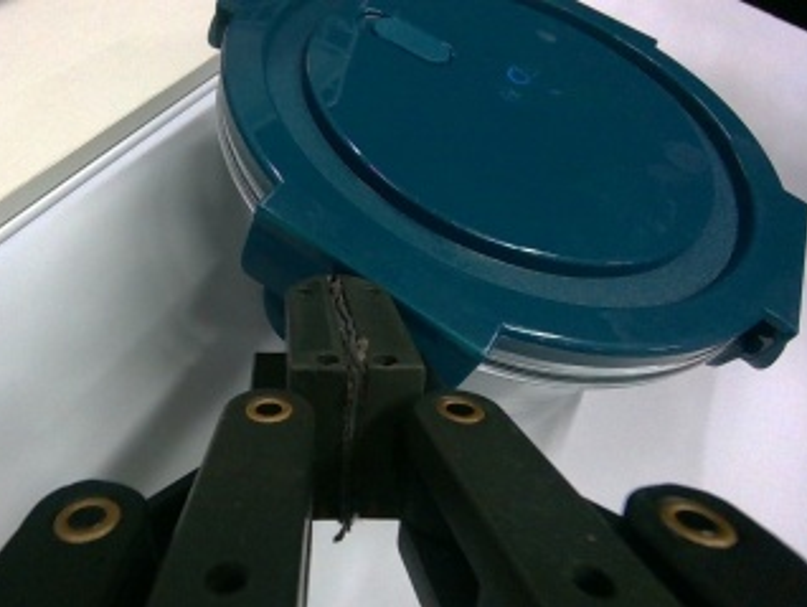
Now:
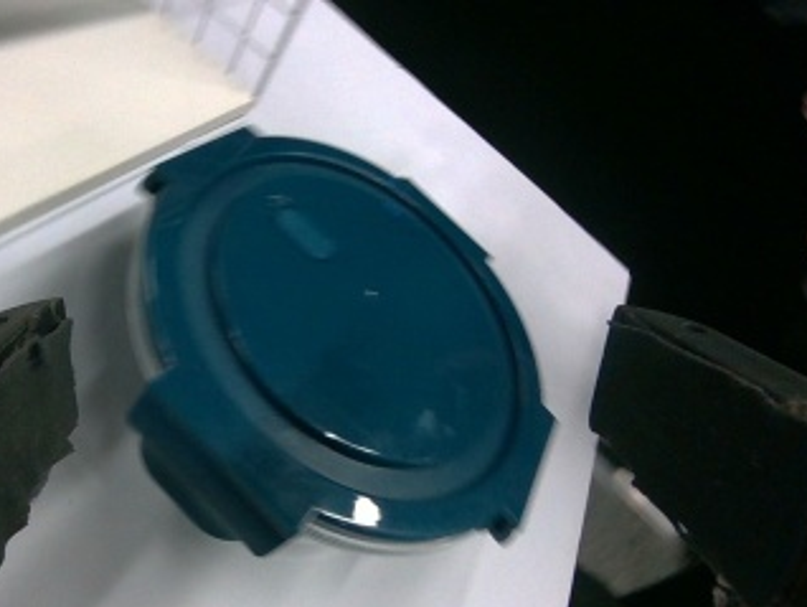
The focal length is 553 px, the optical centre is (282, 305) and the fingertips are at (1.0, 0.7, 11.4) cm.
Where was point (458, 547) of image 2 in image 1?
[706, 374]
